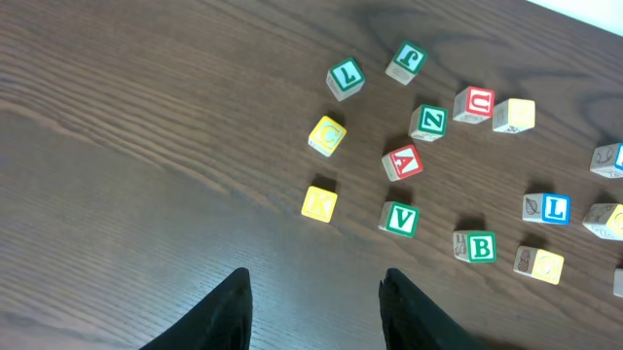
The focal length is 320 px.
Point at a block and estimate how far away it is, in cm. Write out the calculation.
Position in the image: (345, 76)
Opposite edges: (337, 64), (353, 93)
Span in pixels = sqrt((353 - 337)^2 + (93 - 64)^2) = 33 px
Real span: about 3.5 cm
Distance = focal length * real span / span in pixels = 320 * 3.5 / 33 = 33.9 cm
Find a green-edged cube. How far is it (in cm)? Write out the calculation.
Position in the image: (399, 214)
Opposite edges: (395, 232), (403, 204)
Span in pixels = sqrt((403 - 395)^2 + (232 - 204)^2) = 29 px
Real span: about 3.0 cm
Distance = focal length * real span / span in pixels = 320 * 3.0 / 29 = 33.1 cm
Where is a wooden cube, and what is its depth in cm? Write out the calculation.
Position in the image: (410, 58)
Opposite edges: (394, 55), (419, 71)
Span in pixels = sqrt((419 - 394)^2 + (71 - 55)^2) = 30 px
Real span: about 3.2 cm
Distance = focal length * real span / span in pixels = 320 * 3.2 / 30 = 34.1 cm
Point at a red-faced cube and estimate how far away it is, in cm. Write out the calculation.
Position in the image: (403, 165)
Opposite edges: (386, 169), (419, 156)
Span in pixels = sqrt((419 - 386)^2 + (169 - 156)^2) = 35 px
Real span: about 3.7 cm
Distance = focal length * real span / span in pixels = 320 * 3.7 / 35 = 33.8 cm
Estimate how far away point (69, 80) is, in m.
0.350
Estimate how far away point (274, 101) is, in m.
0.359
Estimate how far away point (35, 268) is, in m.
0.327
